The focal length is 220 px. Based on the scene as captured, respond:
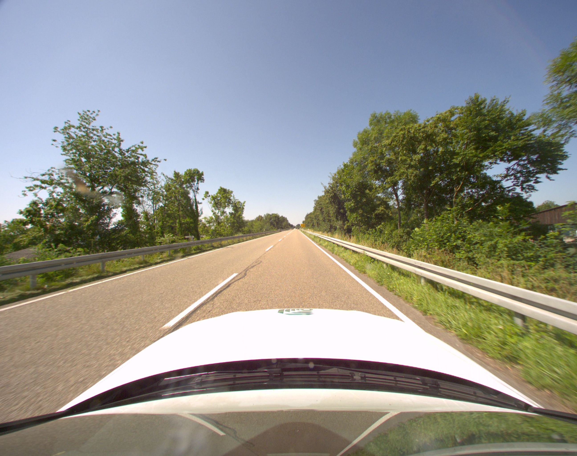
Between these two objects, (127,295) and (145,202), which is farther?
(145,202)

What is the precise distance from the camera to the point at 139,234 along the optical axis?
17.0 metres

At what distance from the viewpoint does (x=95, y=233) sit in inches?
561

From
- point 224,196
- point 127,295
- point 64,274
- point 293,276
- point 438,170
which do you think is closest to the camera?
point 127,295

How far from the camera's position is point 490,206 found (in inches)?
504

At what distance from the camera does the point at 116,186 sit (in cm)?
1645

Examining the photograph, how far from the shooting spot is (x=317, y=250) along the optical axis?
14.2 metres

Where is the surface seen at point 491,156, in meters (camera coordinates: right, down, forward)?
(9.02, -3.14, 9.80)

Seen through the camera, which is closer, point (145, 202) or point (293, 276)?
point (293, 276)

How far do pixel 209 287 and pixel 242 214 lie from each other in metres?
50.8

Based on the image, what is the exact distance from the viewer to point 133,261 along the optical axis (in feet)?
30.8

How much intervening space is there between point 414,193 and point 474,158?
170 inches

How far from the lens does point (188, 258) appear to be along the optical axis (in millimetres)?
11606

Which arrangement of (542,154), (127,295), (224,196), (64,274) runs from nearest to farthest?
(127,295) < (64,274) < (542,154) < (224,196)

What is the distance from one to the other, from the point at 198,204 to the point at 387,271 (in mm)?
34048

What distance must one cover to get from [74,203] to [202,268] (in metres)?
12.1

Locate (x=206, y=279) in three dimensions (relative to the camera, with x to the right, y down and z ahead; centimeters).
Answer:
(-265, 161, 666)

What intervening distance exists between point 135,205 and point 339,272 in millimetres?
22916

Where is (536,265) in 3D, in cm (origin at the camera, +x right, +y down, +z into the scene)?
(628, 98, 556)

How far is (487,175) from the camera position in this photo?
12.5 m

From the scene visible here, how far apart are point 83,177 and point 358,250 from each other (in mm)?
20670

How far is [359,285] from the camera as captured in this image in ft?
19.1

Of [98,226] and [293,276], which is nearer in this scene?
[293,276]
